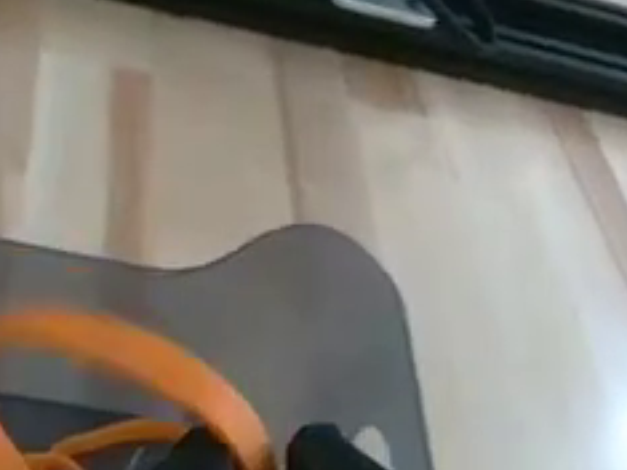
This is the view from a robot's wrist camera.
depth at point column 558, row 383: 12.4 inches
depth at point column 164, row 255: 11.3 inches
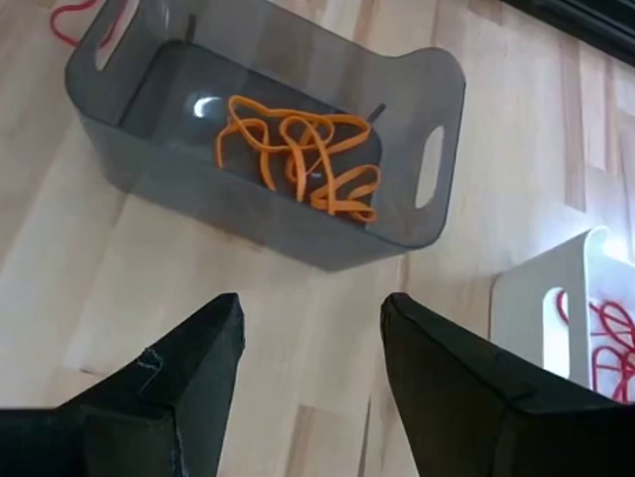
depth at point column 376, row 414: 10.8 inches
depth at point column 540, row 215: 15.0 inches
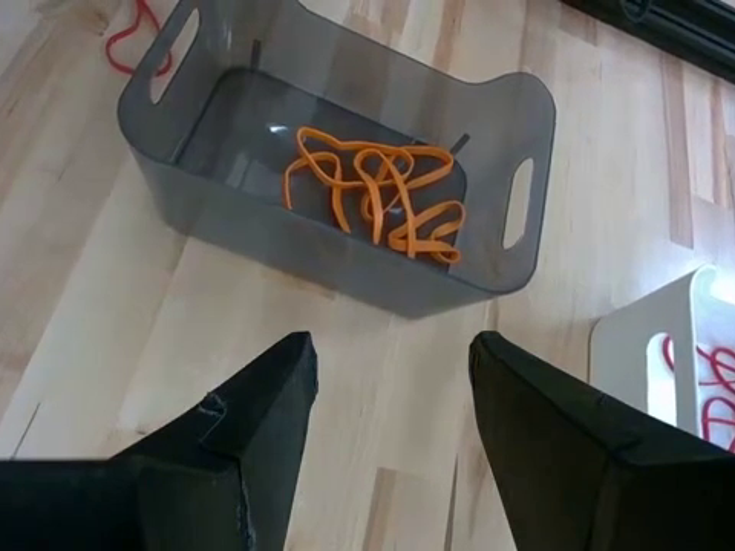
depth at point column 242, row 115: 11.9 inches
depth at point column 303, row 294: 10.9 inches
